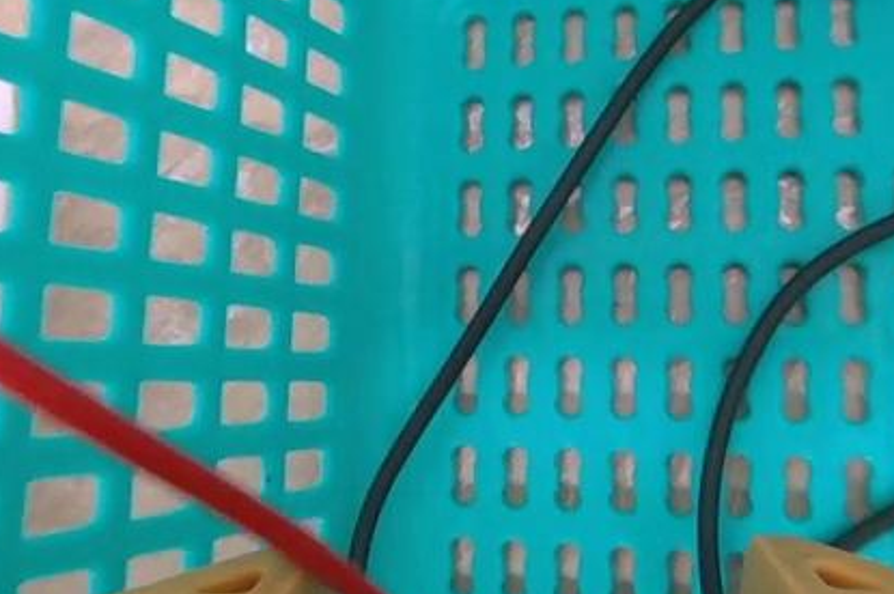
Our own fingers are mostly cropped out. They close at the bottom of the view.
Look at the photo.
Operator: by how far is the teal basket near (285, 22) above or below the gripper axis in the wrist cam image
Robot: Up: 4.8 centimeters.
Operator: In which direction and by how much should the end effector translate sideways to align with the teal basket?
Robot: Left: 3.9 centimeters.
